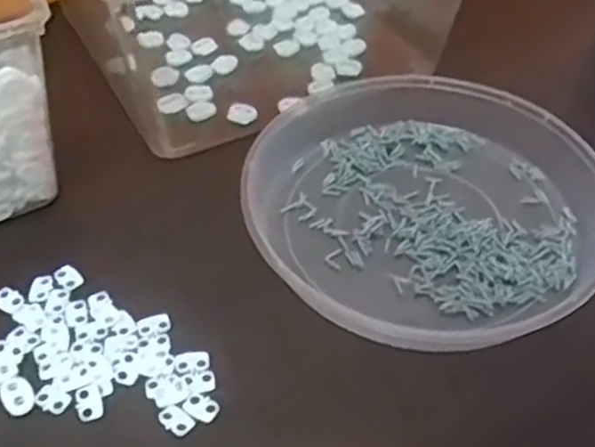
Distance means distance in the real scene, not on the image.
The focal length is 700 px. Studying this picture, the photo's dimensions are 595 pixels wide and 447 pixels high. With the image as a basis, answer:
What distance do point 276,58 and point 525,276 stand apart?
0.297m

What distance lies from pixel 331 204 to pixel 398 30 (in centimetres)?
23.9

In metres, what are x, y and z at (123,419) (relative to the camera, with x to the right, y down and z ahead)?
(-0.093, 0.105, 0.375)

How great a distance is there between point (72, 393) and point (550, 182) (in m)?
0.344

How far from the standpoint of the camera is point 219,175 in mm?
519

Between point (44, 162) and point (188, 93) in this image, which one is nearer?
point (44, 162)

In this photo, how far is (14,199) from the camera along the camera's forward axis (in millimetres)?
466

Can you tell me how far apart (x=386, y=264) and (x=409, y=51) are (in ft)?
0.819

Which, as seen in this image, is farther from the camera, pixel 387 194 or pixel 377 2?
pixel 377 2

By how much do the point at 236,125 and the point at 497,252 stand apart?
221 mm

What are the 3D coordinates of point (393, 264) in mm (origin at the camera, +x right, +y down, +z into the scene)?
(62, 26, 447)

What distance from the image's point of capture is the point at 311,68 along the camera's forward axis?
59.7 centimetres

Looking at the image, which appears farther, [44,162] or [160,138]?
[160,138]

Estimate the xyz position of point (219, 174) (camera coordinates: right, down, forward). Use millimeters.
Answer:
(-58, -37, 520)

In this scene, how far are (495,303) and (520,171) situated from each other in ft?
0.422

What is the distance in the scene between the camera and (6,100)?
406 millimetres

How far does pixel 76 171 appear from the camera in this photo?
0.491m

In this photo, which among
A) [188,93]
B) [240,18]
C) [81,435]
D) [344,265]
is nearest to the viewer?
[81,435]

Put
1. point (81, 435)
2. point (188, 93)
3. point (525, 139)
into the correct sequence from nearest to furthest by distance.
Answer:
1. point (81, 435)
2. point (525, 139)
3. point (188, 93)

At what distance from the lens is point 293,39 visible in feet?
2.069

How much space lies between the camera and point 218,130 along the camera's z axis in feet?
1.763

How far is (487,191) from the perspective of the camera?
49.5 cm

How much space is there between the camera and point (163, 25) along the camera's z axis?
644 mm
